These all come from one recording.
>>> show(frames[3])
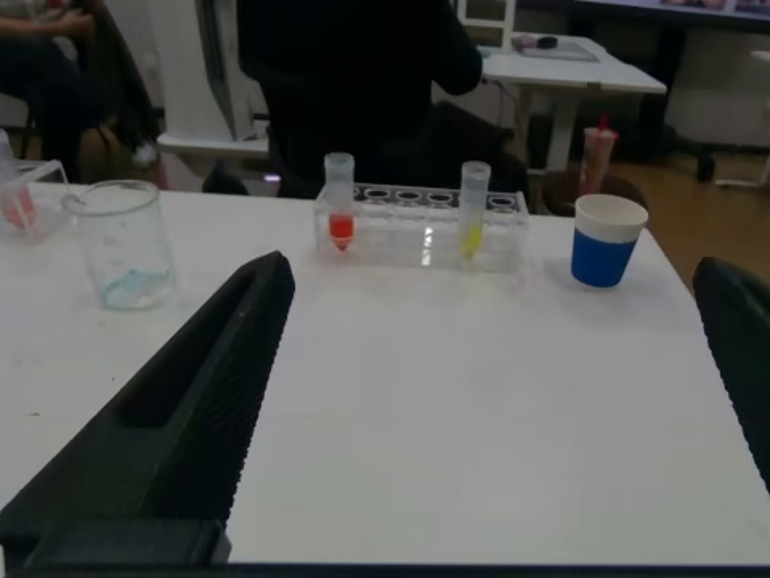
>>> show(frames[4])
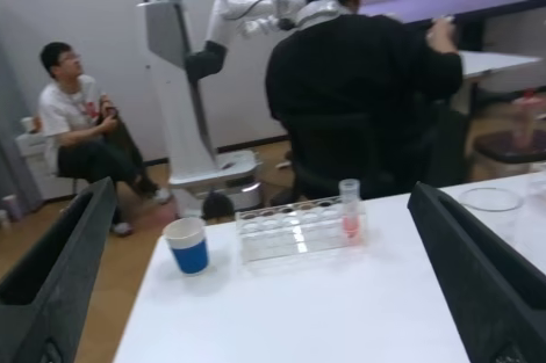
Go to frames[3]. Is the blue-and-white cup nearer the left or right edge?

right

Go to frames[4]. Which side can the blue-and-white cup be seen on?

left

